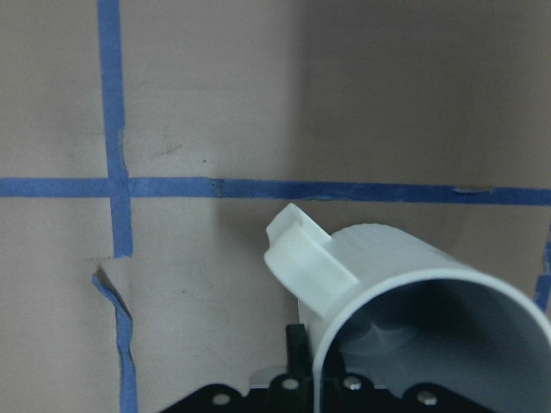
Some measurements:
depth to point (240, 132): 193 millimetres
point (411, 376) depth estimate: 183 millimetres
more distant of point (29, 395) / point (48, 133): point (29, 395)
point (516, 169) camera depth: 210 millimetres
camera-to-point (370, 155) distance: 201 millimetres
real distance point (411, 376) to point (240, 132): 140 millimetres
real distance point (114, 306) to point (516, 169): 224 millimetres
